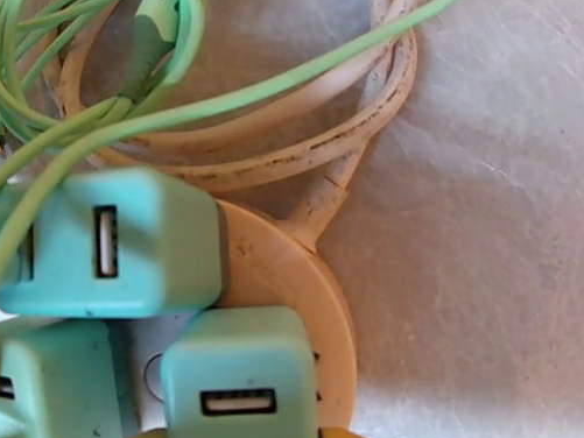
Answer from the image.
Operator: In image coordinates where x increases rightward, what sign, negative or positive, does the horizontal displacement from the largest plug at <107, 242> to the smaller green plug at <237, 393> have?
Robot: positive
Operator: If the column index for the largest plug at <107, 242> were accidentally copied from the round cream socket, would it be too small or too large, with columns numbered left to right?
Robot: too large
